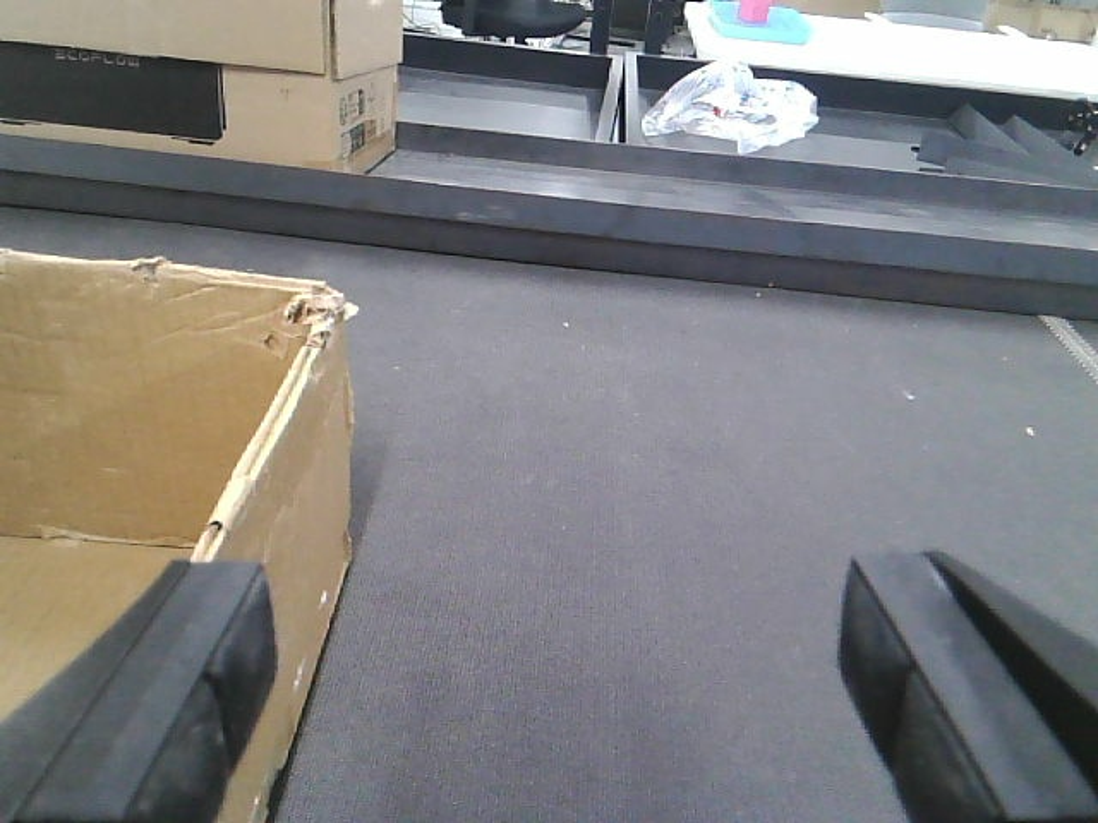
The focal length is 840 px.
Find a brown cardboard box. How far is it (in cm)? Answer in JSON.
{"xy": [177, 395], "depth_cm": 45.3}
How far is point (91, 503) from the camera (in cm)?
49.6
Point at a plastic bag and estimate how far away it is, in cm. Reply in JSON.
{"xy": [717, 102], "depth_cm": 158.3}
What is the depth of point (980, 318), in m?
0.87
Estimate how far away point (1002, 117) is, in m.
1.85
